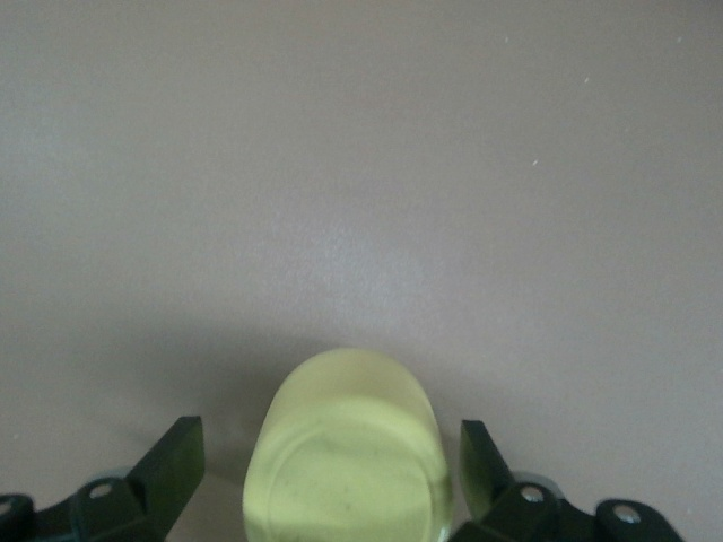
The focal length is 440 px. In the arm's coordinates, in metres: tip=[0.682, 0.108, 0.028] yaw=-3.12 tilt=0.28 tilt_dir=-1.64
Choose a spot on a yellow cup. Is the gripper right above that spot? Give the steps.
Yellow cup: at (348, 446)
Going straight down, the gripper lands at: (335, 431)
Error right in the image ≈ 0.005 m
Error up in the image ≈ 0.006 m (measured in the arm's xy plane; from this camera angle, the point appears below the landing spot)
Image right, in the arm's axes = (cos(yaw), sin(yaw)) = (cos(-3.12), sin(-3.12)) = (-1.000, -0.022)
Image up, in the arm's axes = (-sin(yaw), cos(yaw)) = (0.022, -1.000)
Move = error right · image right + error up · image up = 0.005 · (-1.000, -0.022) + 0.006 · (0.022, -1.000) = (-0.005, -0.006) m
Target = tip + move = (0.682, 0.108) + (-0.005, -0.006) = (0.677, 0.102) m
Length of the move = √((-0.005)² + (-0.006)²) = 0.008 m
Lined up (within 0.02 m)? 0.008 < 0.02, so yes
